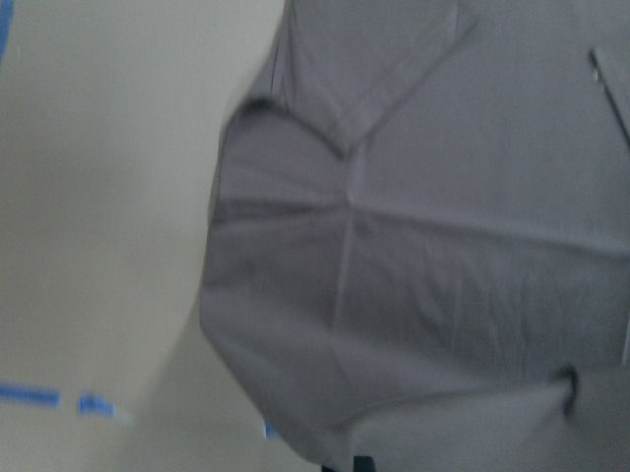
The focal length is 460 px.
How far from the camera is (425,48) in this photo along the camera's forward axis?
15.11 inches

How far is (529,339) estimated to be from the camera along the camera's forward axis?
39.7cm

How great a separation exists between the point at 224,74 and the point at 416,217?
0.622ft

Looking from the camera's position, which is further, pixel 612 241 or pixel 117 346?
pixel 612 241

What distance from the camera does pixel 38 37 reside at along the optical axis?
1.061ft

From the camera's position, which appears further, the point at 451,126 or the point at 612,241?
the point at 612,241

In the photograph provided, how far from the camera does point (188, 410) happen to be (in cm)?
34.0

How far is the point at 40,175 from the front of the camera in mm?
322

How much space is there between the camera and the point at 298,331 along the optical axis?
0.36 meters

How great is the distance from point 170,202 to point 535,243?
30.7cm

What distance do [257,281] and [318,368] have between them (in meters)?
0.08

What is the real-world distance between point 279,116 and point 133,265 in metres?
0.16

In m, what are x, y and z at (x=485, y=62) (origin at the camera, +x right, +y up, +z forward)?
(0.147, 0.152, 0.395)

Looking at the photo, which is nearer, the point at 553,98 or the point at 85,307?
the point at 85,307

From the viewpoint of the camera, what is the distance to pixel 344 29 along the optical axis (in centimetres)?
37.0

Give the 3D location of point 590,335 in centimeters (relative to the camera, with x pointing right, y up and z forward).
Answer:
(24.7, -8.7, 41.1)

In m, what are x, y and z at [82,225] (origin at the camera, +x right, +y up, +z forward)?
(-0.167, 0.009, 0.327)

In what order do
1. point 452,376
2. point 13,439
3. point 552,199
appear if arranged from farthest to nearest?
point 552,199, point 452,376, point 13,439

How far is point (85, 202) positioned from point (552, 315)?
39.3 cm

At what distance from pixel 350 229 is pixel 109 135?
19.3 centimetres

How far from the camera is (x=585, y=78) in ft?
1.36

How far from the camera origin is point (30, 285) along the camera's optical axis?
0.32 metres

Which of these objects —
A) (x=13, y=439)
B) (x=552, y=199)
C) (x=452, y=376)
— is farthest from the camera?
(x=552, y=199)
